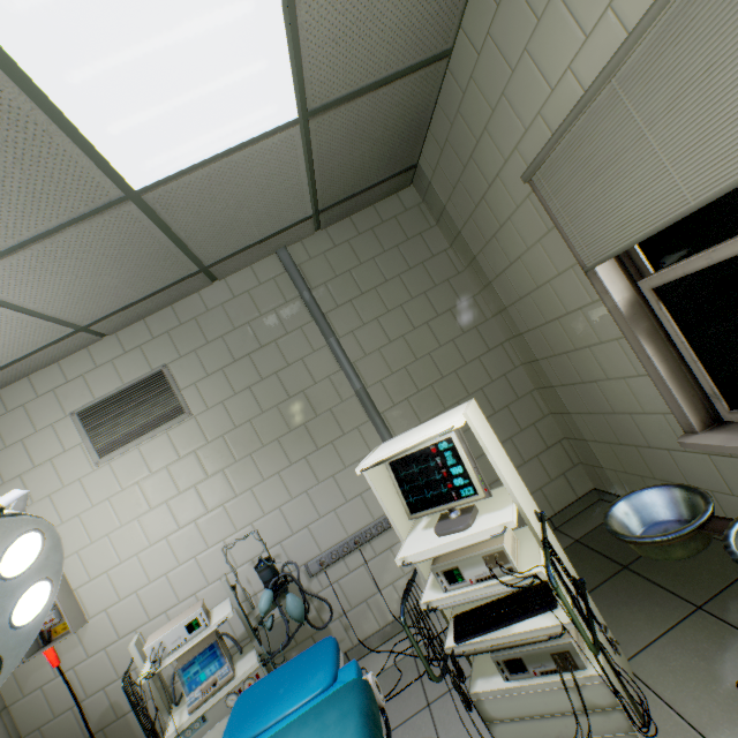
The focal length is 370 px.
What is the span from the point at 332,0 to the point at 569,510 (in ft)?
12.2

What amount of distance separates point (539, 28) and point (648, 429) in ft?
7.34

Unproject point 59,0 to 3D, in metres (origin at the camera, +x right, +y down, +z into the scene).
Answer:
(-0.94, -1.12, 1.13)

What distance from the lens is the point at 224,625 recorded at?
2906mm

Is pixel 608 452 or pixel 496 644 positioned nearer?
pixel 496 644

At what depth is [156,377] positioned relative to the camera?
10.1ft

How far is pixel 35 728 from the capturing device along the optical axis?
2.73m

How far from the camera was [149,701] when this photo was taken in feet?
9.21

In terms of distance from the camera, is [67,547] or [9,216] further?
[67,547]

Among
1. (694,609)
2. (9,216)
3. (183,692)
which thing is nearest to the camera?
(9,216)

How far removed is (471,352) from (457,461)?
1886 mm

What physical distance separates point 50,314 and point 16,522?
1.93m

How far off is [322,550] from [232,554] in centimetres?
72

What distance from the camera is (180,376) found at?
310cm

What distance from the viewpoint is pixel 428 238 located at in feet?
11.2

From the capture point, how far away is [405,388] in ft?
10.6

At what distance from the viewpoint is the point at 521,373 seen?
332 cm

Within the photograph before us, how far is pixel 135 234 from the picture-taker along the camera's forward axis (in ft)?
7.17

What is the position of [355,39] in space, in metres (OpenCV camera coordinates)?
(-0.06, -1.58, 1.77)

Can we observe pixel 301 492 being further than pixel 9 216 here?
Yes

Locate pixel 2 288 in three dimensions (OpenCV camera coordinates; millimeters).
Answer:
(-2023, -443, 2039)

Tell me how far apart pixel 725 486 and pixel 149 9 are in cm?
334

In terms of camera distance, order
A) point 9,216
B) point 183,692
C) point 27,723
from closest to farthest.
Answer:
point 9,216 → point 183,692 → point 27,723
